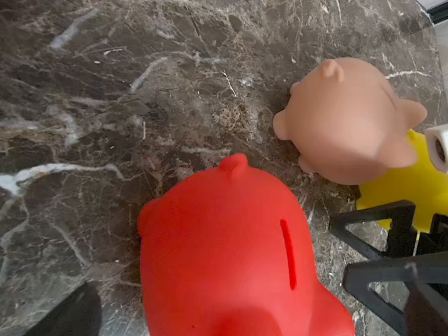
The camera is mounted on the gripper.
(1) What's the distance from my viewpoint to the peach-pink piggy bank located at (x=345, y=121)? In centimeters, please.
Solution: 26.8 cm from the camera.
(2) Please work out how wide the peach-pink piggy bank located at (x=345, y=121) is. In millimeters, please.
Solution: About 118 mm.
